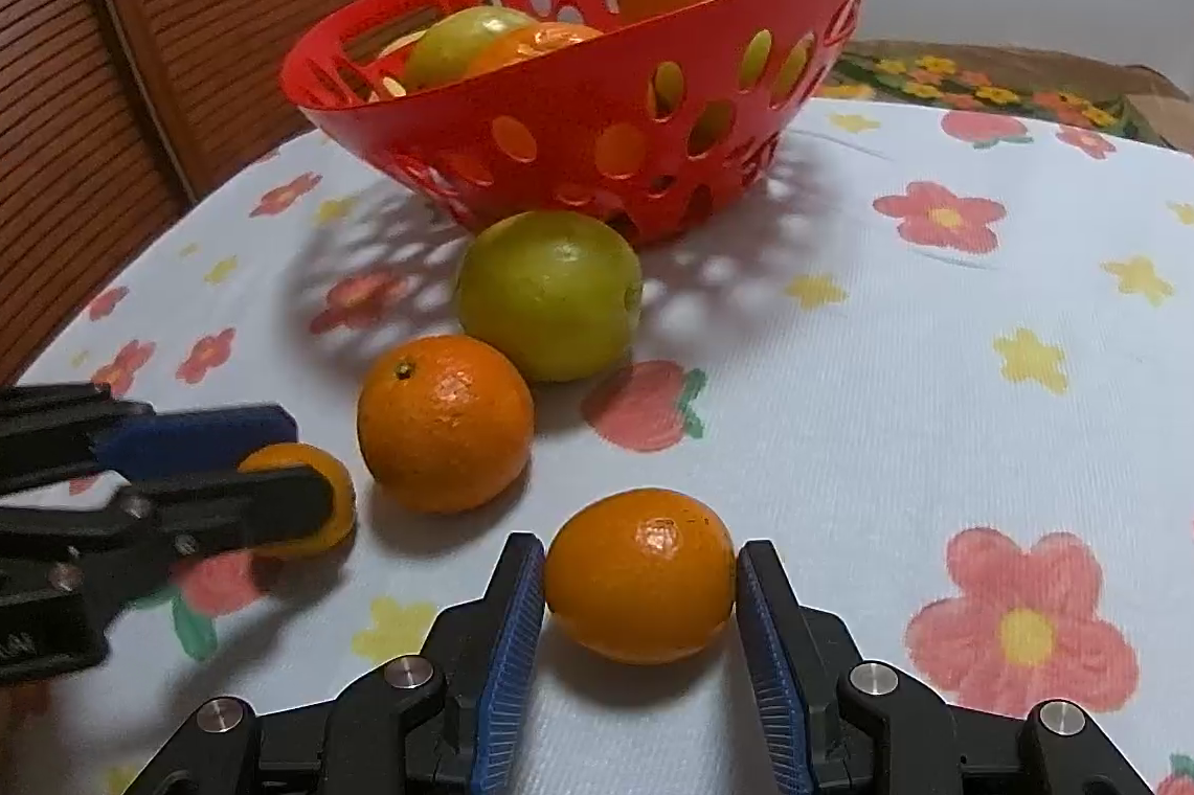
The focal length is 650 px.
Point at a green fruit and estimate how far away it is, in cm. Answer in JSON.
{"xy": [547, 285], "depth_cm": 15.8}
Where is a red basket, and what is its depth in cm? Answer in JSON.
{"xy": [577, 129], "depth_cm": 15.9}
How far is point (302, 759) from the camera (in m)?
0.063
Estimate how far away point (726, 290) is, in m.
0.210
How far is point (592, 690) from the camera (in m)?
0.123
